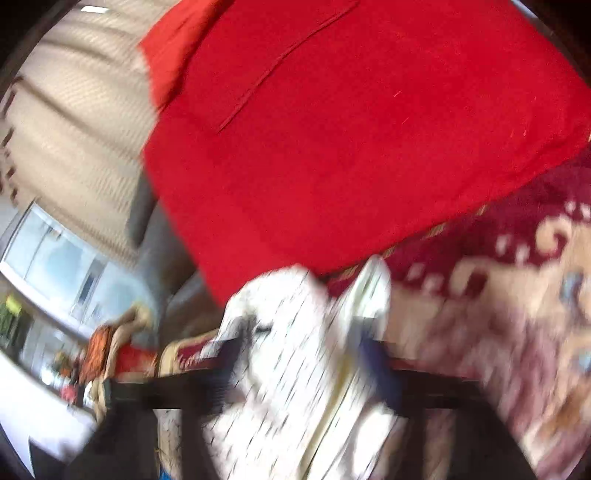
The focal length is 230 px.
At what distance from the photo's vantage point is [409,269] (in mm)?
237

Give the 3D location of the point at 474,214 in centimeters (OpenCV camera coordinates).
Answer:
(19.7, -5.1, 19.6)

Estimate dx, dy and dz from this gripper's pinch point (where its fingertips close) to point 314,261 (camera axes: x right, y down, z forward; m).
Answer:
(0.022, -0.033, 0.207)

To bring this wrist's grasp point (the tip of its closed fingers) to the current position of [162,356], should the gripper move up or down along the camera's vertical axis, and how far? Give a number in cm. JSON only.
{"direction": "down", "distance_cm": 36.4}

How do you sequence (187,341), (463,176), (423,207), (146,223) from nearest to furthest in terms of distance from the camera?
(463,176) < (423,207) < (146,223) < (187,341)

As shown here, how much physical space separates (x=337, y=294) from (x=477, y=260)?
0.615ft

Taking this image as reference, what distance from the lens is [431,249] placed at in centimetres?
22.8

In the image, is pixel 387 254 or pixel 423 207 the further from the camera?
pixel 387 254

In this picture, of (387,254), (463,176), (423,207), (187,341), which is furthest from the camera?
(187,341)

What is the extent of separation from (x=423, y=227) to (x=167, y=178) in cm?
50.4

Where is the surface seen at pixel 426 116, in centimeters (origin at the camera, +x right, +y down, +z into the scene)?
(13.8, -15.5, 18.2)

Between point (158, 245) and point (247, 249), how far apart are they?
0.410 meters

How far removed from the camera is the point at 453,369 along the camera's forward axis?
14.6 centimetres

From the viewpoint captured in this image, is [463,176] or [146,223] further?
[146,223]

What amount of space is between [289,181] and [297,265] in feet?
0.419

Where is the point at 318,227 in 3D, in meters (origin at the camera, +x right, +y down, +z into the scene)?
(0.027, -0.044, 0.311)

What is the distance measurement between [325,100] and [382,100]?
7.1 centimetres

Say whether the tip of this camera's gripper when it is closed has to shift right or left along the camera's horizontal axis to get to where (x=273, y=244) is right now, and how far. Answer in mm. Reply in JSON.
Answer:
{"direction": "left", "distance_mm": 42}

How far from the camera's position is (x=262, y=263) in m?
0.390

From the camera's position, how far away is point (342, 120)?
231 millimetres

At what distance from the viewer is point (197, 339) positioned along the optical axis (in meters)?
0.694

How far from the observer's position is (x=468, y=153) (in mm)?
173

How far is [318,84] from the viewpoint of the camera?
219 mm

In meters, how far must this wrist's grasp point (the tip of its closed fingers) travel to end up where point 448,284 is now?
0.164

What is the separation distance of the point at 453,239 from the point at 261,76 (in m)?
0.330

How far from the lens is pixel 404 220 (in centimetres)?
24.5

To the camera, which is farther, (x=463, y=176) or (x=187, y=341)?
(x=187, y=341)
